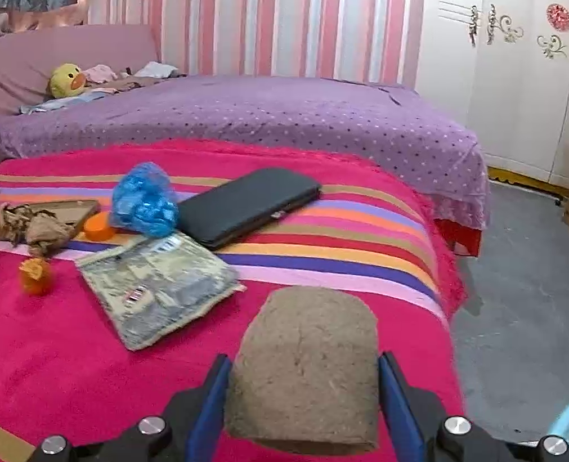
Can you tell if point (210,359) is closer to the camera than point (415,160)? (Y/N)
Y
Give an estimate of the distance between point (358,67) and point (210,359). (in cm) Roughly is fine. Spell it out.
two hundred eighty-six centimetres
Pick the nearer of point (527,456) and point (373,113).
point (527,456)
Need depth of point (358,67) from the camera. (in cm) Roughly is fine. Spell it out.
two hundred fifty-nine centimetres
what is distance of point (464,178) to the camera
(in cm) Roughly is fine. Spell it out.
ninety-one centimetres
